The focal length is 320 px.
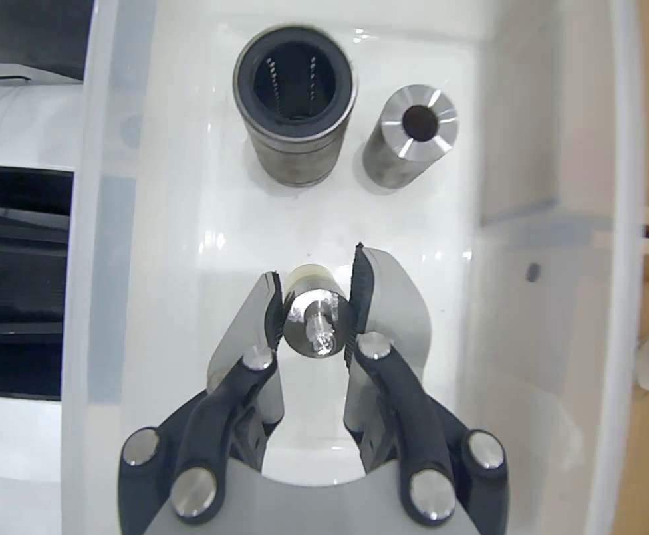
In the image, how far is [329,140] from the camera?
0.138m

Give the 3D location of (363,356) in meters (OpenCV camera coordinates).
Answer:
(0.010, 0.025, 0.087)

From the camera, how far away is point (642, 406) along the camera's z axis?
20.4cm

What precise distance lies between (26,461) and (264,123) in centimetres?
58.3

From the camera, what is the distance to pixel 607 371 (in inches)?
4.22

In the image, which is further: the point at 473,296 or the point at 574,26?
the point at 473,296

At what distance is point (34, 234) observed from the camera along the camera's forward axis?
0.465 metres

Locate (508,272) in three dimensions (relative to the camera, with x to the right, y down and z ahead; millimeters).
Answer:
(99, 3, 169)

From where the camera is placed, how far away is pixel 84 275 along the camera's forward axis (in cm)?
10.1

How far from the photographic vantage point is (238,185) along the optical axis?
0.647ft

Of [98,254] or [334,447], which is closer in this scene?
[98,254]

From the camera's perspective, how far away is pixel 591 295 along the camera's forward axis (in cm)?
11.6

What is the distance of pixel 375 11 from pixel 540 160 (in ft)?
0.432

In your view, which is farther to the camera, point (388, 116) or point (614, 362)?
point (388, 116)

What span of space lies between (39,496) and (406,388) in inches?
39.78

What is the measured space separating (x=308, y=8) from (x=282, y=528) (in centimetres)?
24.2

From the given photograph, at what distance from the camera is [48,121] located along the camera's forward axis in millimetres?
416

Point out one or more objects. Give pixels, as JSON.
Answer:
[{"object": "clear bin", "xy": [111, 214]}, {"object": "dark bearing", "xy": [294, 114]}, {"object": "small pin-tipped steel cylinder", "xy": [311, 328]}]
